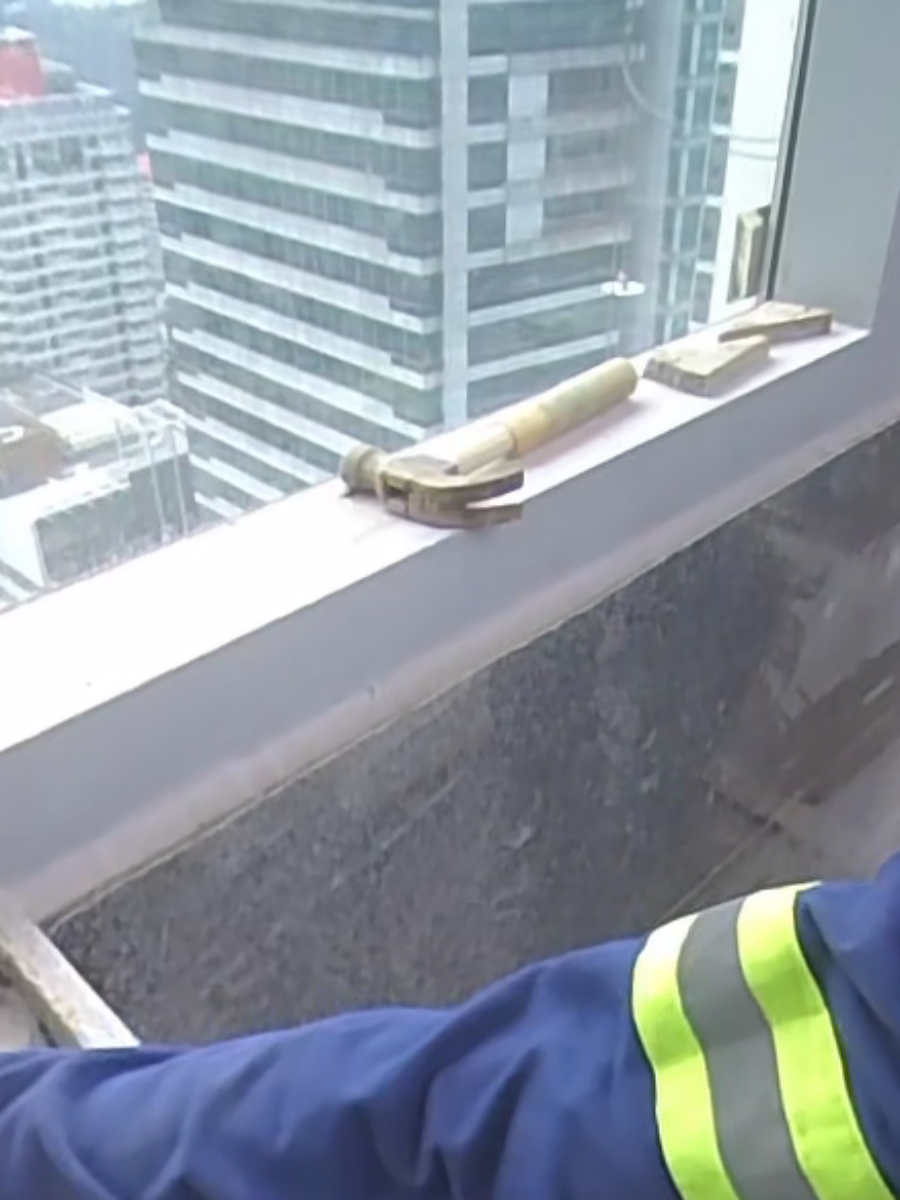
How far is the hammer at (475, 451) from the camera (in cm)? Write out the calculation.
Opposite edges: (341, 482), (639, 379)
Actual span across the view ≈ 23.3 cm
Apparent span = √((639 - 341)² + (482 - 379)²) = 315 px
Focal length ≈ 1150 px
Distance from the camera = focal length × actual span / apparent span = 1150 × 23.3 / 315 = 85.1 cm
